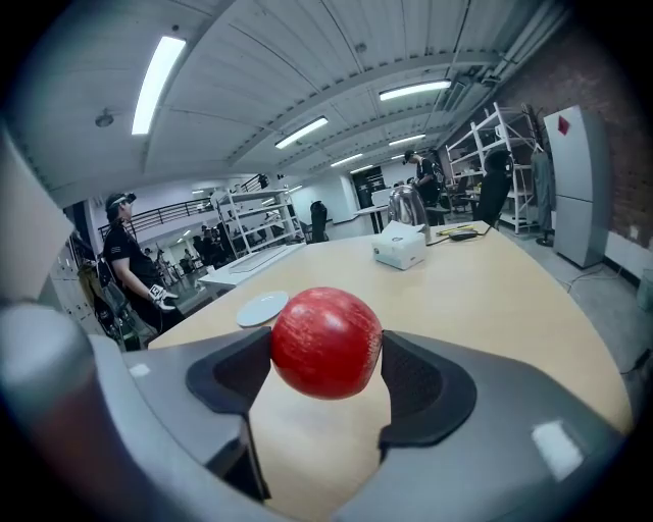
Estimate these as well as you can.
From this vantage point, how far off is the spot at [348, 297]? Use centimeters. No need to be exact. Approx. 9 centimeters.
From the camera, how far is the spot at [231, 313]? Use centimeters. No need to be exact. Approx. 42 centimeters.
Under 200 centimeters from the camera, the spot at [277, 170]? No.
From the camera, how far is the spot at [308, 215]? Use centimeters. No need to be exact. Approx. 571 centimeters.
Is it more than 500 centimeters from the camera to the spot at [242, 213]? No.
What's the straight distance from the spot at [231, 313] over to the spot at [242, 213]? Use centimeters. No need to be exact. Approx. 316 centimeters.
